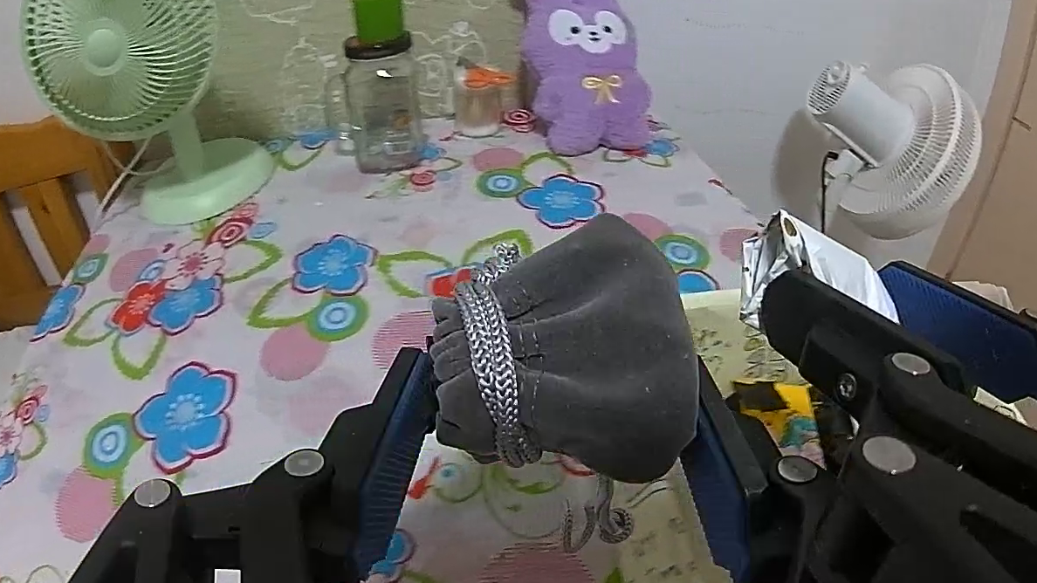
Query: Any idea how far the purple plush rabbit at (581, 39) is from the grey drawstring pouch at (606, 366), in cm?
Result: About 53.9cm apart.
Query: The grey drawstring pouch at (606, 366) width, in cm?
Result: Probably around 5.1cm.
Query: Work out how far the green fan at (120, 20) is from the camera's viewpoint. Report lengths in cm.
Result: The depth is 31.9cm.
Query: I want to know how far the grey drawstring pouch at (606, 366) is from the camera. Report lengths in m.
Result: It's 0.098m away.
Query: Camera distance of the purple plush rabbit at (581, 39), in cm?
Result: Close to 58.3cm.
